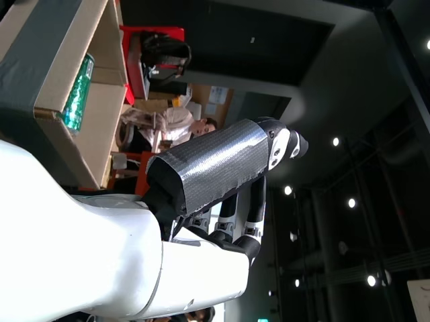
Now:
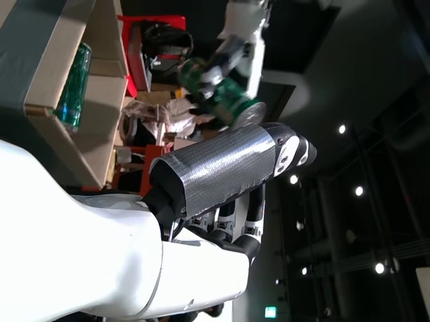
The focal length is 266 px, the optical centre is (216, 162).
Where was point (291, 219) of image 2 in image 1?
[285, 230]
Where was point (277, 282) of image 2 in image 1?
[269, 293]
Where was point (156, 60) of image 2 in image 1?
[154, 69]
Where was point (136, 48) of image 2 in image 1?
[135, 57]
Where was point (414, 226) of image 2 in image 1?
[405, 239]
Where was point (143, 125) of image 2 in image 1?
[139, 132]
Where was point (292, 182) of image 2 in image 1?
[286, 193]
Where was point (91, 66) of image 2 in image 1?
[93, 74]
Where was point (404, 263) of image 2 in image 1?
[396, 275]
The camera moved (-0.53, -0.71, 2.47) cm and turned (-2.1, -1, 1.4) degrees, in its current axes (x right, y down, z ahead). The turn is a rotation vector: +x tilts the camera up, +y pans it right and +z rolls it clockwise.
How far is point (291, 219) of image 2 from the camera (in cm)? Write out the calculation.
Match in image 1: (285, 230)
Lens distortion: small
Corrected for the turn = (285, 230) rotated by (2.1, 1, -1.4) degrees = (291, 218)
Parallax in y = 218 - 219 = -1 px, too small to triangulate
Estimated depth ≈ 563.8 cm
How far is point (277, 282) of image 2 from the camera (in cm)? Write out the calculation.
Match in image 1: (269, 293)
Lens distortion: small
Corrected for the turn = (269, 293) rotated by (2.1, 1, -1.4) degrees = (276, 280)
Parallax in y = 280 - 282 = -2 px, too small to triangulate
Estimated depth ≈ 532.3 cm
